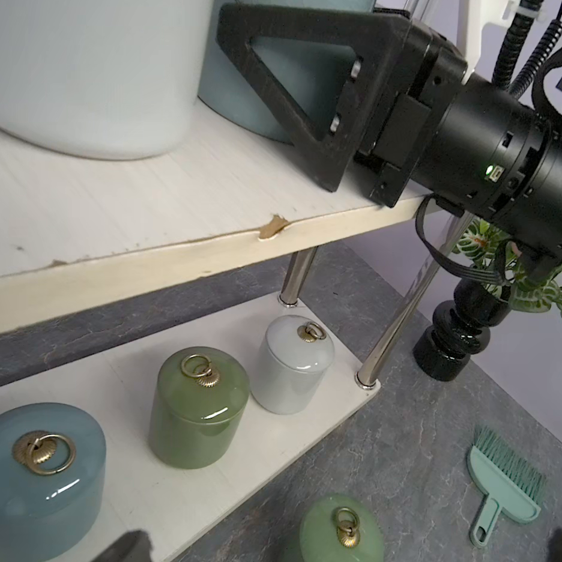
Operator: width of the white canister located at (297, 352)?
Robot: About 67 mm
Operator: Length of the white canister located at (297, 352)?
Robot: About 99 mm
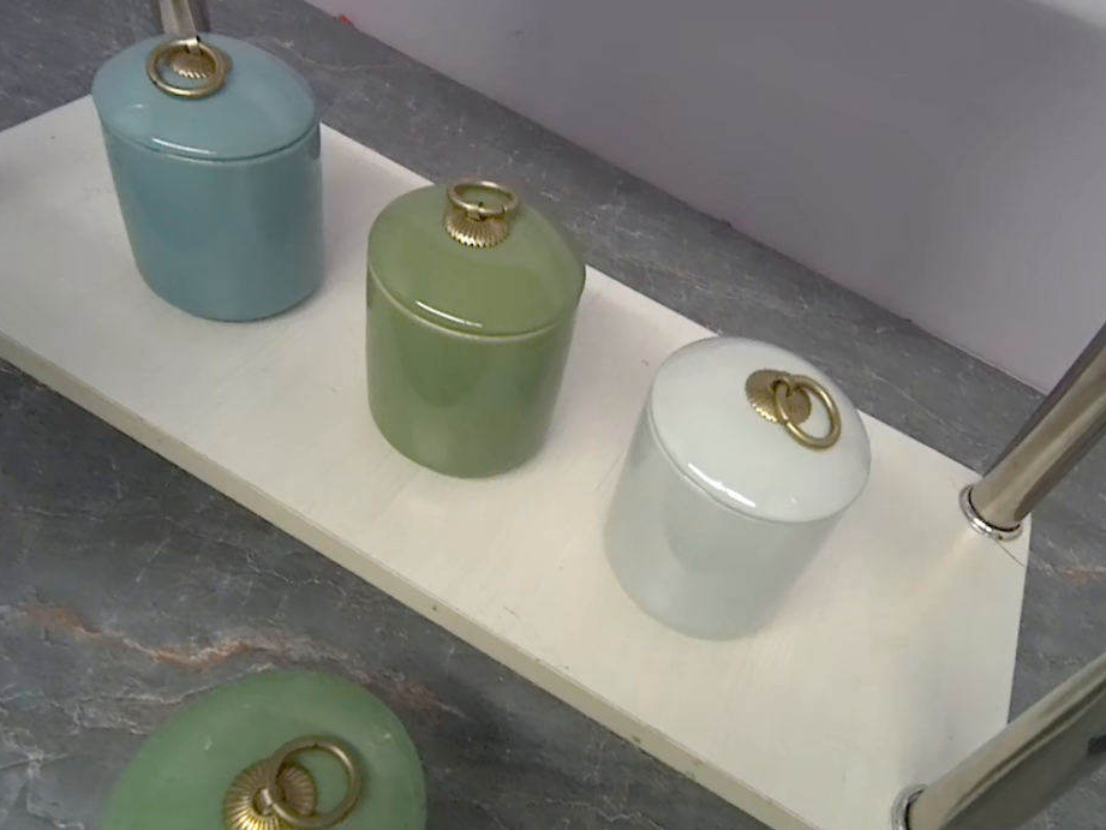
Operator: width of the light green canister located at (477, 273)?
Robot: About 70 mm
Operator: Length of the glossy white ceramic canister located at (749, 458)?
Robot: About 100 mm
